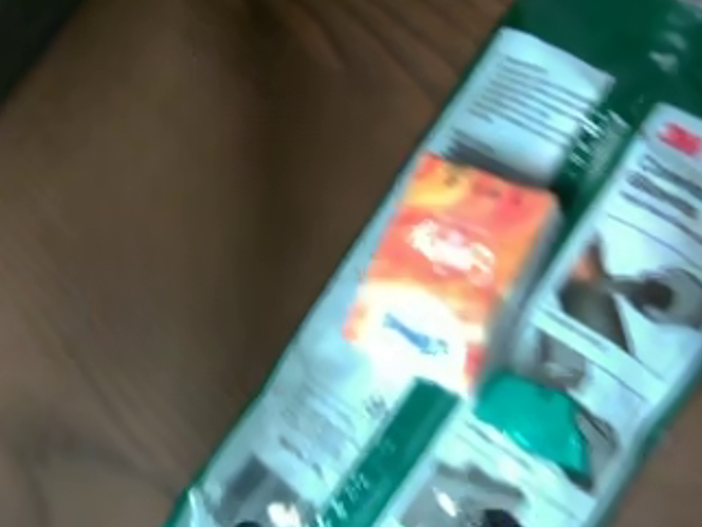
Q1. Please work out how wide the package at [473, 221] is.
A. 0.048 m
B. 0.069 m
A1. A

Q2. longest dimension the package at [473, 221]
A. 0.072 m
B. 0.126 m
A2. A

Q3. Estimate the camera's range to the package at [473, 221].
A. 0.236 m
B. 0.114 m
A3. A

